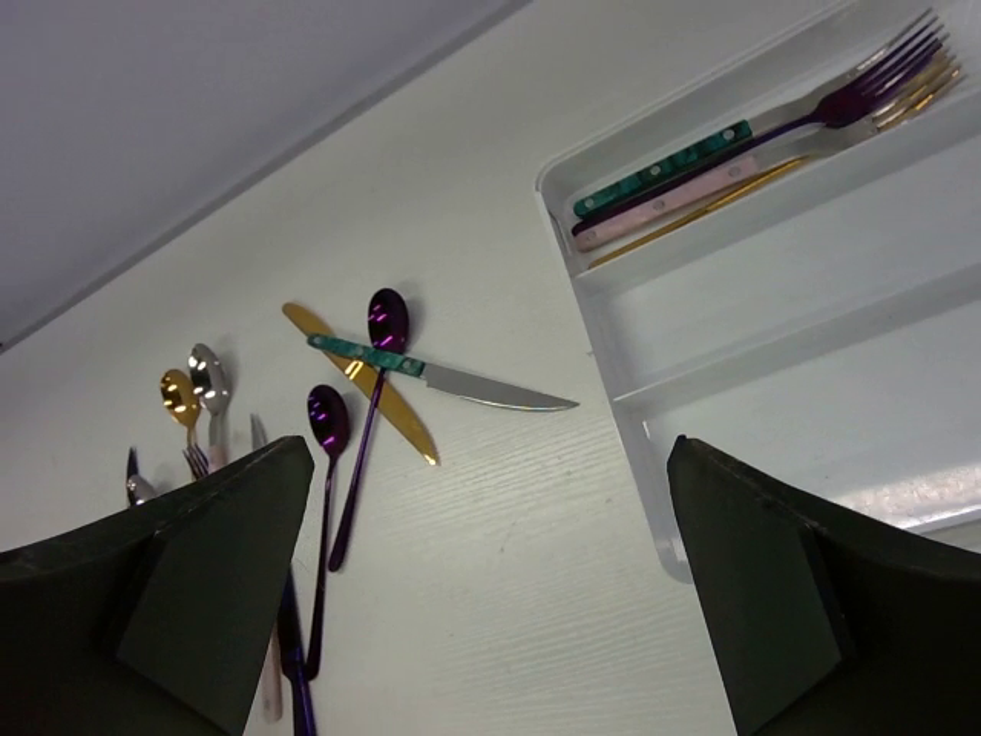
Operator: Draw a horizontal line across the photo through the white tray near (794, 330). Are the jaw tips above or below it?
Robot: Below
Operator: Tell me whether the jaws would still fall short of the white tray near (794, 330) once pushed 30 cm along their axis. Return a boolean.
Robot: False
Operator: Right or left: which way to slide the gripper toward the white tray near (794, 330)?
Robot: Right
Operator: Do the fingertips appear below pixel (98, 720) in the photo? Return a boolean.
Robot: False
